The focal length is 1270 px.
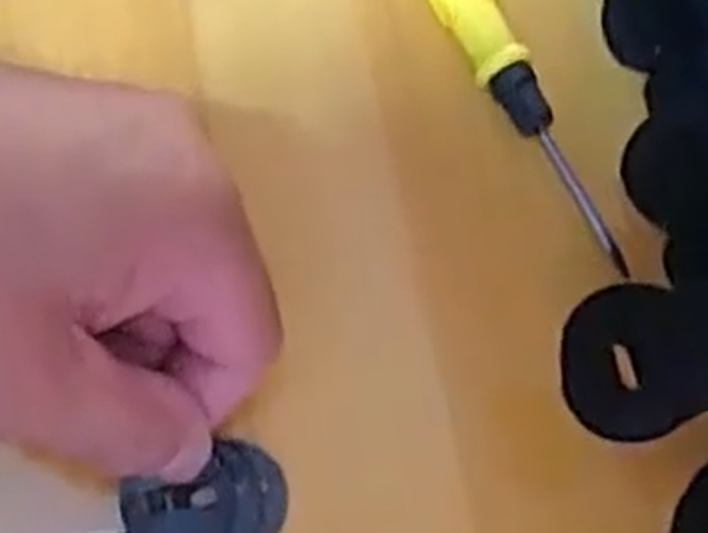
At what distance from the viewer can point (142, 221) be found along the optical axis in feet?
0.855

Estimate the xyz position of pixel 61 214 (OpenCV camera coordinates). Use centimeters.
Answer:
(-5.9, -1.1, 25.6)

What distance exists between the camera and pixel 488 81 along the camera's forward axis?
336 millimetres

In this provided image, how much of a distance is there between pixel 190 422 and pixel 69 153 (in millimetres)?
69

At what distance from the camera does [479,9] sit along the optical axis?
1.108 feet

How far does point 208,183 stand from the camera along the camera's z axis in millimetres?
270

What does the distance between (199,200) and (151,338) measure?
0.164 feet

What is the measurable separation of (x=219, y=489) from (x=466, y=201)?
0.104 metres

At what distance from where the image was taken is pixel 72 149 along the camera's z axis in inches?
10.37

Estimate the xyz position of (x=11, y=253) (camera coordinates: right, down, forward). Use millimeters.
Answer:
(-68, -2, 252)

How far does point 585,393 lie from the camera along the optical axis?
26.1cm

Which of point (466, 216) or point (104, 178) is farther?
point (466, 216)

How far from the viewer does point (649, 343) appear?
25.7 centimetres

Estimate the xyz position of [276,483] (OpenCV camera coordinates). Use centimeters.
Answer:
(-1.9, 5.3, 31.4)

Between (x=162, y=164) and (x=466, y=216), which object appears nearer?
(x=162, y=164)

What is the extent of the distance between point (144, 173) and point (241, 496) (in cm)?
9.0

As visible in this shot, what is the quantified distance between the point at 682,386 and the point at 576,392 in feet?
0.069

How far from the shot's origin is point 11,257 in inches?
9.93

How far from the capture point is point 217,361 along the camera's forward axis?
0.969ft

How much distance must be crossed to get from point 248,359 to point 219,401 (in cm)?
1.3

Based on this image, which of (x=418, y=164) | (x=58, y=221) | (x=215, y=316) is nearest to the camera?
(x=58, y=221)

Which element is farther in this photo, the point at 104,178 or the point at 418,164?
the point at 418,164

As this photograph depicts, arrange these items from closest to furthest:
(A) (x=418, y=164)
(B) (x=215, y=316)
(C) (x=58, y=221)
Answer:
(C) (x=58, y=221) < (B) (x=215, y=316) < (A) (x=418, y=164)
